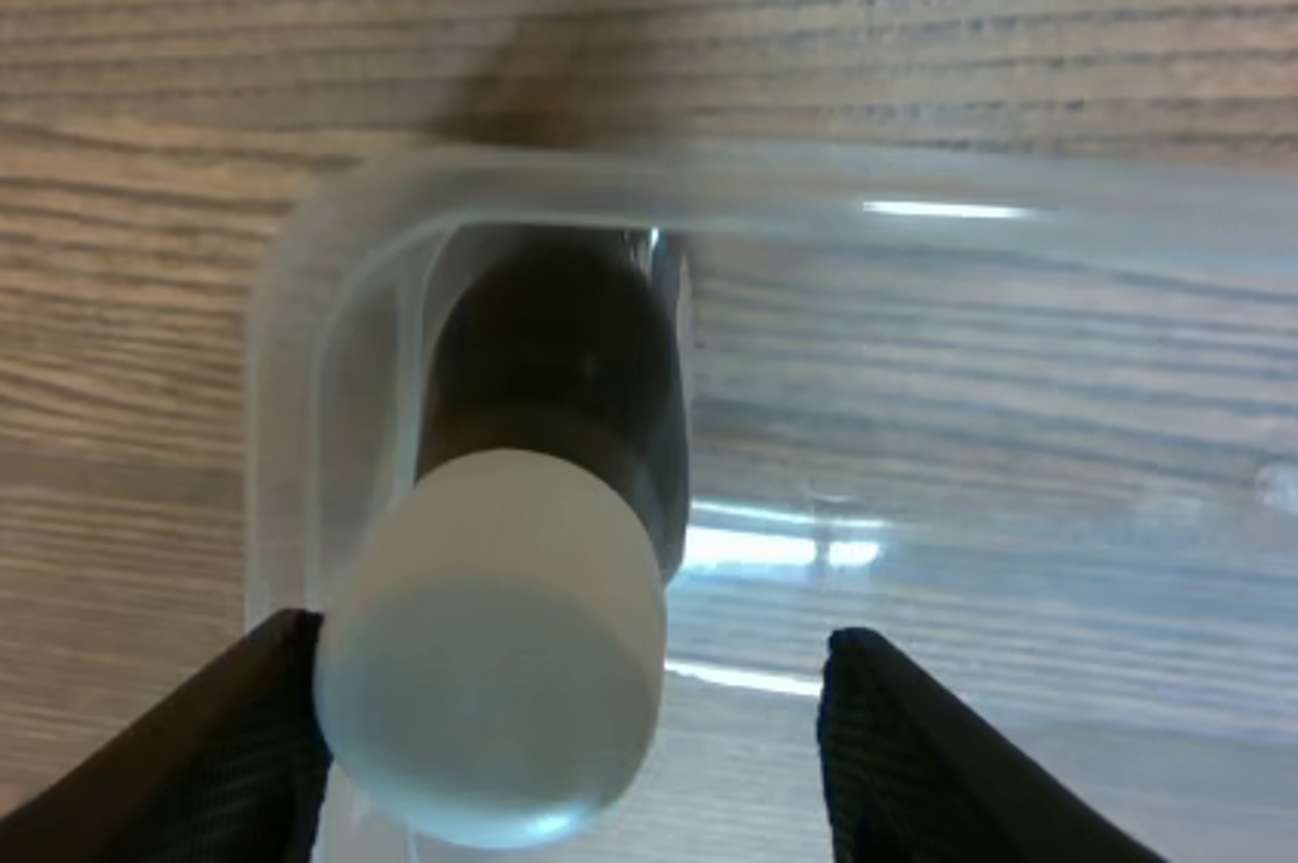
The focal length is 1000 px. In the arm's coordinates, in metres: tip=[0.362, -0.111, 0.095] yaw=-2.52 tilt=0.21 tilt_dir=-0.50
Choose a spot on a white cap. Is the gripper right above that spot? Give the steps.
White cap: pixel (509, 635)
Going straight down, the gripper lands at: (563, 666)
Error right in the picture ≈ -0.003 m
Error up in the picture ≈ 0.013 m
Picture right, in the arm's axes = (cos(yaw), sin(yaw)) = (cos(-2.52), sin(-2.52)) = (-0.813, -0.582)
Picture up, in the arm's axes = (-sin(yaw), cos(yaw)) = (0.582, -0.813)
Move = error right × picture right + error up × picture up = -0.003 × (-0.813, -0.582) + 0.013 × (0.582, -0.813) = (0.010, -0.009) m
Goal = tip + move = (0.362, -0.111) + (0.010, -0.009) = (0.372, -0.120) m
Length of the move = √(0.010² + (-0.009)²) = 0.013 m
Lined up (within 0.02 m)? 0.013 < 0.02, so yes
